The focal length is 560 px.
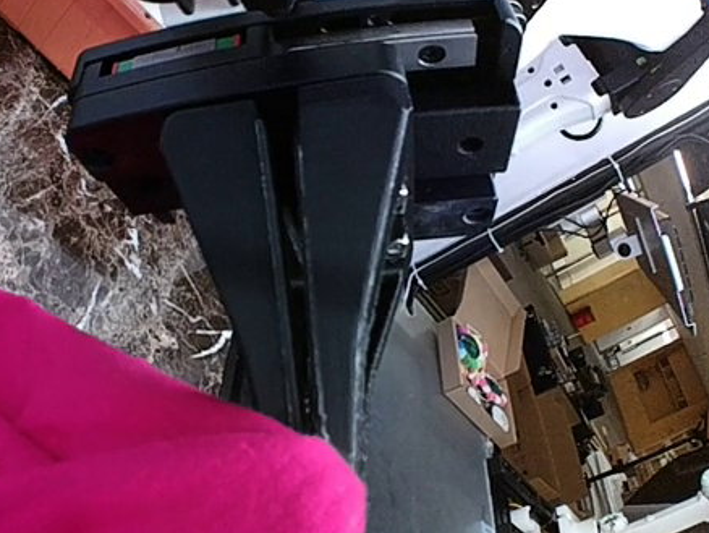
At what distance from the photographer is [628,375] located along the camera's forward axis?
4.856 metres

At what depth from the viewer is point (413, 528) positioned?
517mm

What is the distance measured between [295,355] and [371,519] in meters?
0.427

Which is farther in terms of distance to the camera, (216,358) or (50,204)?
(216,358)

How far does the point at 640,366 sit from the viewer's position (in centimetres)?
486.3

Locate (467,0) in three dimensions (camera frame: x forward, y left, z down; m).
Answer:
(0.108, -0.025, -0.056)

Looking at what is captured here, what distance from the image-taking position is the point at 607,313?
4.991 metres

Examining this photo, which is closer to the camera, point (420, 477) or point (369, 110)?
point (369, 110)

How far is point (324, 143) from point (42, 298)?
267mm

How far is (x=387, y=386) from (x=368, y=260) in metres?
0.544

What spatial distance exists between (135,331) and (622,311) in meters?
5.346

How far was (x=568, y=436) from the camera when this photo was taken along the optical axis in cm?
221.8

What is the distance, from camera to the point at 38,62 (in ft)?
1.238

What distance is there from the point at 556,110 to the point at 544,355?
319.3cm

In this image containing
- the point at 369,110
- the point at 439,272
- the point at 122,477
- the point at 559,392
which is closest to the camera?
the point at 122,477

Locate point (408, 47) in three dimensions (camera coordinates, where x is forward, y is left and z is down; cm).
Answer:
(11.1, -1.2, -4.6)

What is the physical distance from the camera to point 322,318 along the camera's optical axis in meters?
0.094

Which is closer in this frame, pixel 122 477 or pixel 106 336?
pixel 122 477

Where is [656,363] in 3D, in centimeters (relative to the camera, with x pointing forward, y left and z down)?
(478.6, -293.4, 89.6)

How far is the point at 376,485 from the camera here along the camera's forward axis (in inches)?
19.57

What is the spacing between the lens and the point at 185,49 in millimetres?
109

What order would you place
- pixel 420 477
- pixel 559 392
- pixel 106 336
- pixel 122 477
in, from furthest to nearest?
1. pixel 559 392
2. pixel 420 477
3. pixel 106 336
4. pixel 122 477

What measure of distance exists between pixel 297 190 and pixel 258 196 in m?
0.011
